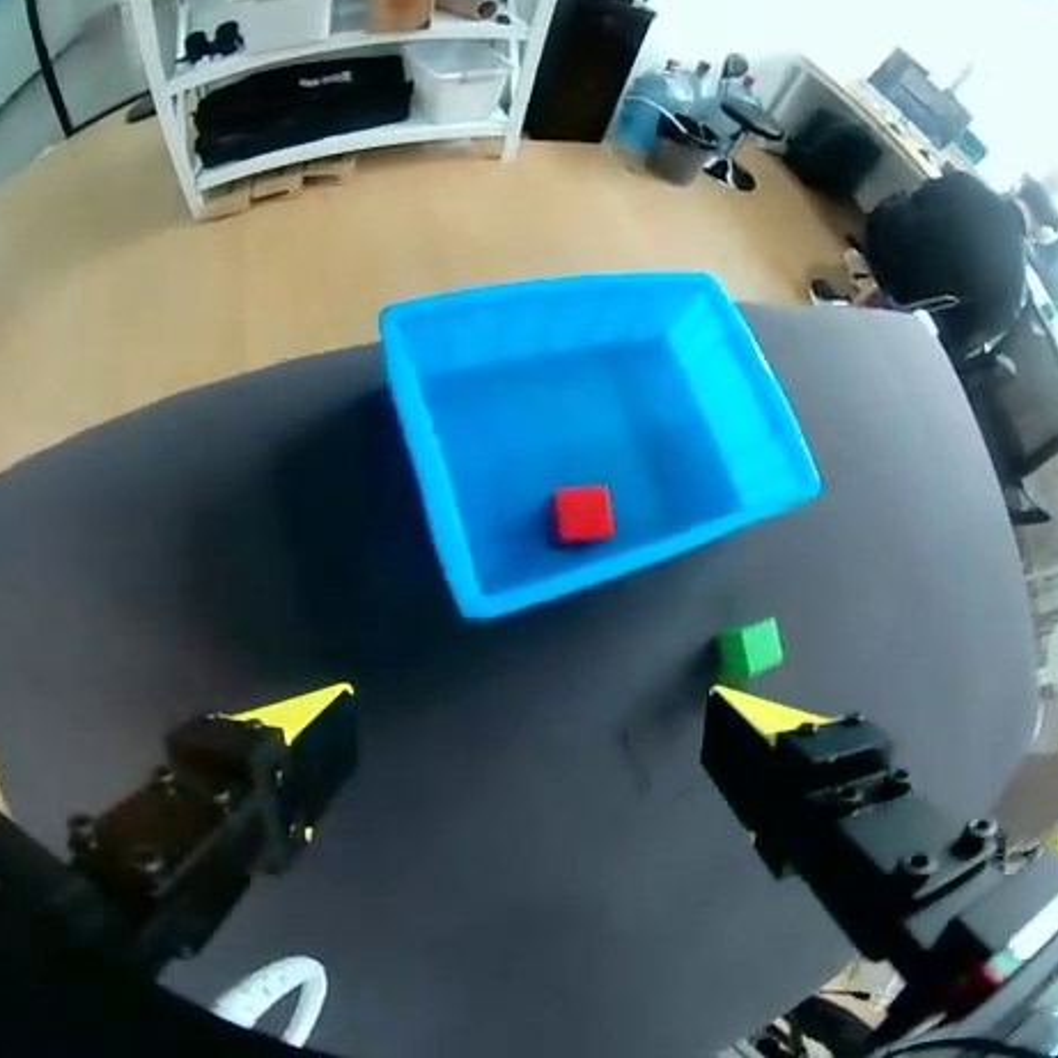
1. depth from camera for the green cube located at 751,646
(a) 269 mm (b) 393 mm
(a)
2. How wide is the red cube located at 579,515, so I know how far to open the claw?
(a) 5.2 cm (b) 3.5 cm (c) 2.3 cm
(b)
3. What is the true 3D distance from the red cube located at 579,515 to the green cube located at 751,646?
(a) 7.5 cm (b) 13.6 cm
(b)
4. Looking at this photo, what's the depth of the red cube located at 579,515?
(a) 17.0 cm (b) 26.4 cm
(b)
